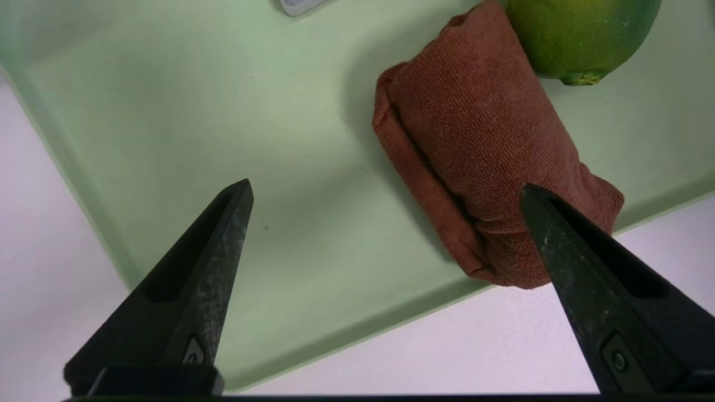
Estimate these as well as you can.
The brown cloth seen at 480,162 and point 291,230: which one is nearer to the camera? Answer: brown cloth seen at 480,162
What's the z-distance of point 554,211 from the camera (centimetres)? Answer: 10.2
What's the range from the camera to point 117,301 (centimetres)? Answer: 22.8
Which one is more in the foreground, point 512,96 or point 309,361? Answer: point 512,96
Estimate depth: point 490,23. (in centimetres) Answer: 15.4
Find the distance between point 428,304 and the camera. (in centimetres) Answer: 22.6
